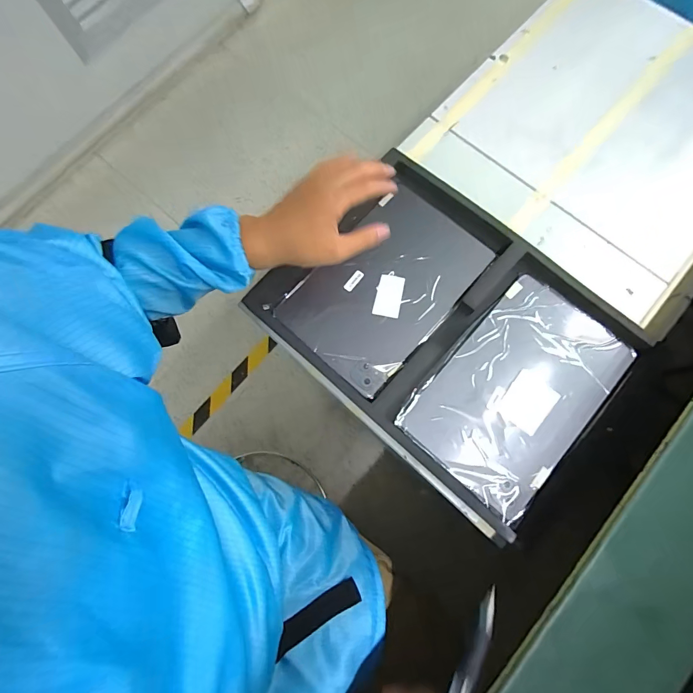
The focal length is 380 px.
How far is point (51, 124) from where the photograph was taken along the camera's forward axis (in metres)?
1.191

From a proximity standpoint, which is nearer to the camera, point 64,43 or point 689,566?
point 689,566

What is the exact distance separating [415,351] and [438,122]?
0.351m

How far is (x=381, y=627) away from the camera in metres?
0.460

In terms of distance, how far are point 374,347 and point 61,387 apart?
321 mm

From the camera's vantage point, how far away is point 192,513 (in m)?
0.299

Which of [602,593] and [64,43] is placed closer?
[602,593]

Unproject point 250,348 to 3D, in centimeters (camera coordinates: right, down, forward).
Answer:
(-27.7, 0.7, 108.5)

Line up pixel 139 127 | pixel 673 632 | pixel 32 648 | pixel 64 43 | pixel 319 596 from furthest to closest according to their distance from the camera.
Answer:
pixel 139 127 → pixel 64 43 → pixel 319 596 → pixel 673 632 → pixel 32 648

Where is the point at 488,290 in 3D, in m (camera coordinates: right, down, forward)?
(0.179, -0.071, 0.477)

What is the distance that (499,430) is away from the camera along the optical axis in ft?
1.458

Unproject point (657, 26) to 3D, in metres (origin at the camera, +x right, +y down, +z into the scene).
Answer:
(0.475, -0.490, 0.579)

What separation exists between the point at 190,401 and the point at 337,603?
72.9 centimetres

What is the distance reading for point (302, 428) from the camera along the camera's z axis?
3.430 ft

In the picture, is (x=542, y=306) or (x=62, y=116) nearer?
(x=542, y=306)

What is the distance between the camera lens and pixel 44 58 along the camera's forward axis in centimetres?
99.8

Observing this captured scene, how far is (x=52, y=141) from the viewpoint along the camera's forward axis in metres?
1.243

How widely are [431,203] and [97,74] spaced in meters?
1.132

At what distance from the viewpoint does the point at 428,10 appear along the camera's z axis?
1.110 metres

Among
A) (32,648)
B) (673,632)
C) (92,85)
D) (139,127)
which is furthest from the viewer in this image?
(139,127)

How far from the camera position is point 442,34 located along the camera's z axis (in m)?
1.149

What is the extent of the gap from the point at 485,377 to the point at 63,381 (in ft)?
1.344

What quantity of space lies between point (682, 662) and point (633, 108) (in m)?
0.645
